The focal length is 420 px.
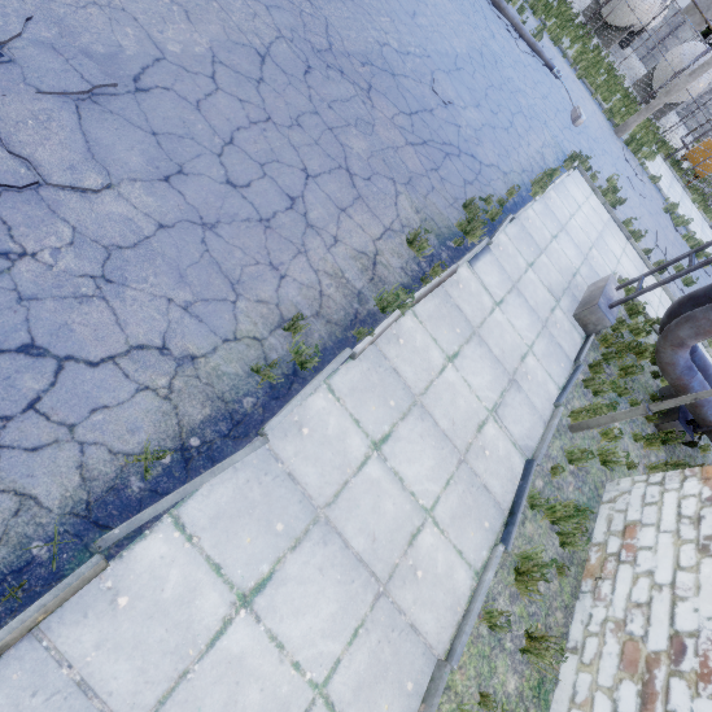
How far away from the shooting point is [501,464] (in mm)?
5907

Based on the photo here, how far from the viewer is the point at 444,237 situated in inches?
287

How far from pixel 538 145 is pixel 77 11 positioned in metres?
11.4

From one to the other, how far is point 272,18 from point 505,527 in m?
8.77

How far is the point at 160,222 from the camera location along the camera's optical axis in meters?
4.43

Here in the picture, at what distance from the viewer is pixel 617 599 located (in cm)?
532

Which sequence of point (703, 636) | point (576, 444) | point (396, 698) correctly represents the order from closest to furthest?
point (396, 698) < point (703, 636) < point (576, 444)

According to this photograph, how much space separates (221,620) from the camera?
345 centimetres

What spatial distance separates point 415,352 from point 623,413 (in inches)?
143

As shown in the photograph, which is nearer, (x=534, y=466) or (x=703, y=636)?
(x=703, y=636)

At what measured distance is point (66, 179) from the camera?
4.03m

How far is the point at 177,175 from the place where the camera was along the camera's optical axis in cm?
475

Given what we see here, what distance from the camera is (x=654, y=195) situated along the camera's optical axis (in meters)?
18.1

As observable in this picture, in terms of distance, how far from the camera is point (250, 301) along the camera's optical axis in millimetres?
4673

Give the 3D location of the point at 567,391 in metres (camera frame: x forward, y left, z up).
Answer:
(7.38, -3.85, -0.63)

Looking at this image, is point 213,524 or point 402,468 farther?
point 402,468

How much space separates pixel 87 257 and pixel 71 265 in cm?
15

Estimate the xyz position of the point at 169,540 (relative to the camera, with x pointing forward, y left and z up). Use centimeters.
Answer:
(346, 149, -147)

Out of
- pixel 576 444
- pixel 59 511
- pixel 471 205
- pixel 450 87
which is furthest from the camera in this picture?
pixel 450 87

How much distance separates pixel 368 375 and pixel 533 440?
3.16 meters

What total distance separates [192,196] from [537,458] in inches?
232

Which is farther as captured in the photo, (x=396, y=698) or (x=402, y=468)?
(x=402, y=468)

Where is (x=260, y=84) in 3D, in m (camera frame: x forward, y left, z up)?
(6.10, 1.41, 4.03)
